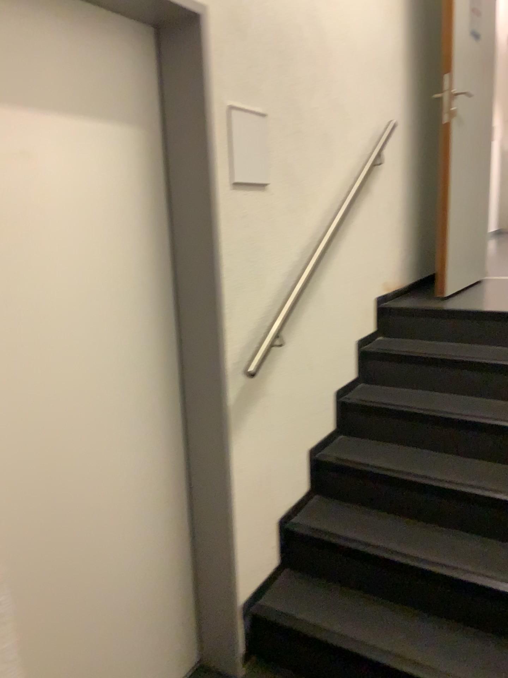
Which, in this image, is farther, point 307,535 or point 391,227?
point 391,227

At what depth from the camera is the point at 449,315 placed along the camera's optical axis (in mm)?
2785

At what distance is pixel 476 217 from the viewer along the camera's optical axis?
3.56 m

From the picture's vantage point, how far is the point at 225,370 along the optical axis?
1.72m

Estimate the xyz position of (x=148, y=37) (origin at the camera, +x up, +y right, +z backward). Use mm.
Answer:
(808, -288, -1542)

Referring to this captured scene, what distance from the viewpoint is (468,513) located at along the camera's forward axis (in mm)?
2000

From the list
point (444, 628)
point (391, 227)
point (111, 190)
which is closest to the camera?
point (111, 190)

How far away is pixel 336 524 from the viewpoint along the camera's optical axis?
82.4 inches

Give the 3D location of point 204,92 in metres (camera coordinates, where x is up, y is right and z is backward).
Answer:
(0.64, -0.13, -1.49)

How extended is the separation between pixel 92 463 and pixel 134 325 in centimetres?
38

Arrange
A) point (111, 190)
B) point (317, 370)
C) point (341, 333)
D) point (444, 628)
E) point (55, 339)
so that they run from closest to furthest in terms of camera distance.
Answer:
point (55, 339), point (111, 190), point (444, 628), point (317, 370), point (341, 333)

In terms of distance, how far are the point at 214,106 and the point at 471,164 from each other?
7.78ft

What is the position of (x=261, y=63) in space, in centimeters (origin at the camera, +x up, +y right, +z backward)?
(85, 3, -178)

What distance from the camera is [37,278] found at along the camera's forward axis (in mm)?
1273

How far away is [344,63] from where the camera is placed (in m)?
2.35

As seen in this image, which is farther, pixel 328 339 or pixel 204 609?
pixel 328 339

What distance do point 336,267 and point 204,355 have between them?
981 millimetres

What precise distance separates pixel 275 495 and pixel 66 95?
1488mm

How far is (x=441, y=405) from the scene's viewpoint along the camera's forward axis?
2.33 meters

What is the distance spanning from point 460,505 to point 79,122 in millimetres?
1752

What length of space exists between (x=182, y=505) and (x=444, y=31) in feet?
8.34

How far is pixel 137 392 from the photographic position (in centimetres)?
159

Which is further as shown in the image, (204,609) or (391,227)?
(391,227)
